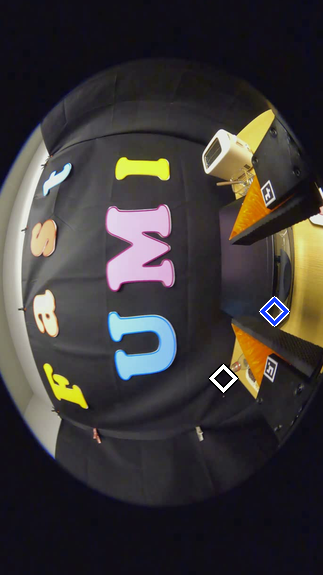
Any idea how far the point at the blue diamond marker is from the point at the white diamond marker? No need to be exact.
643 mm
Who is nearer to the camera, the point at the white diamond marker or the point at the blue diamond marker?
the point at the blue diamond marker
